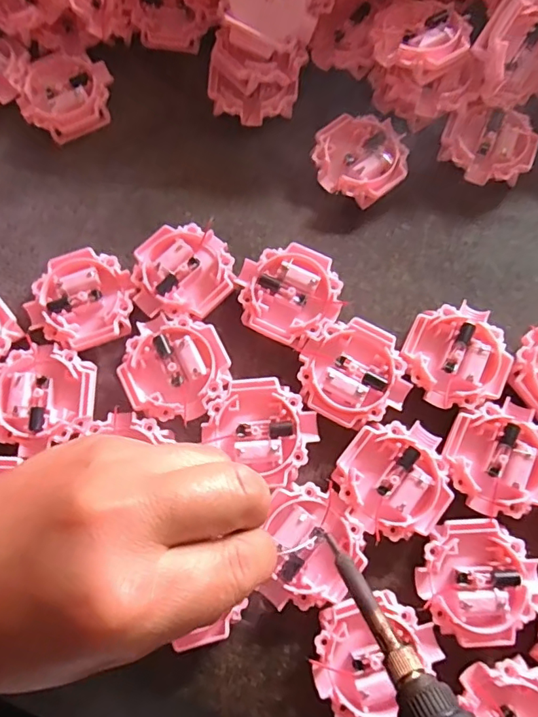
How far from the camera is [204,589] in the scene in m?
0.15

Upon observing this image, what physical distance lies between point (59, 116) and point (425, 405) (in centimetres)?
26.2

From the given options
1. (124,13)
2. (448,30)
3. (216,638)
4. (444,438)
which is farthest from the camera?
(124,13)

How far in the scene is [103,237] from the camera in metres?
0.28

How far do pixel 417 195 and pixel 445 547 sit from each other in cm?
19.2

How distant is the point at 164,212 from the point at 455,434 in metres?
0.20

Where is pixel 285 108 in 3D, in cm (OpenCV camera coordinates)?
(1.0, -14.9, 29.4)

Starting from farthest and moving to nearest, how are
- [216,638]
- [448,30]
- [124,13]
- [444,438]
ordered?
1. [124,13]
2. [448,30]
3. [444,438]
4. [216,638]

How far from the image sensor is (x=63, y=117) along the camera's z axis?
0.29 meters

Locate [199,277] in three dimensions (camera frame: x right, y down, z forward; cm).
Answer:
(-3.8, -4.4, 26.6)

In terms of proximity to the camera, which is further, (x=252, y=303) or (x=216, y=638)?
(x=252, y=303)

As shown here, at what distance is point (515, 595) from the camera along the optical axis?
0.721ft

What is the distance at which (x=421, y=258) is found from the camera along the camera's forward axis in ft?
0.91

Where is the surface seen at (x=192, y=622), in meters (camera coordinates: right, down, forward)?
(-0.023, 0.078, 0.145)

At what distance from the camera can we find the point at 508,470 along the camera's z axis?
235mm

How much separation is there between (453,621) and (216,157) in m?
0.27

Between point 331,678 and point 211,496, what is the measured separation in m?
0.12

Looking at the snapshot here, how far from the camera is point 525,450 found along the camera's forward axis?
9.28 inches

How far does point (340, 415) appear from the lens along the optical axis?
9.48 inches

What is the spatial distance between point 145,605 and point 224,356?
132 mm

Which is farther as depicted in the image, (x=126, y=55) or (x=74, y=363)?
(x=126, y=55)

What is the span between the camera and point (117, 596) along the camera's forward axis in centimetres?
13.3

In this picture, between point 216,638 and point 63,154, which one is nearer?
point 216,638
